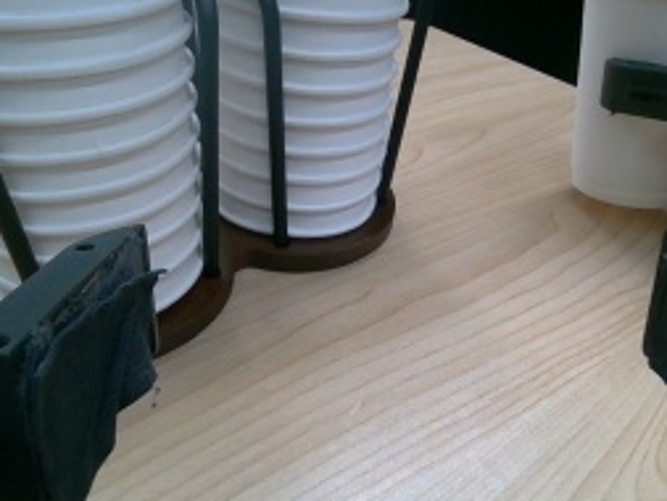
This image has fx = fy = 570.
- depth to the point at (486,420) (cm): 21
- the point at (510,415) distance from viewpoint (cm): 21
- measured depth of the point at (391,14) (cm): 22
- depth reading for the point at (180,151) (cm): 20
- sensor-to-point at (117,85) distance (cm): 17
- the point at (135,259) depth (from camera) (cm): 9
- distance from the point at (180,151) to the point at (117,85) (cm): 4
- lens-to-point at (496,183) distance (cm): 35
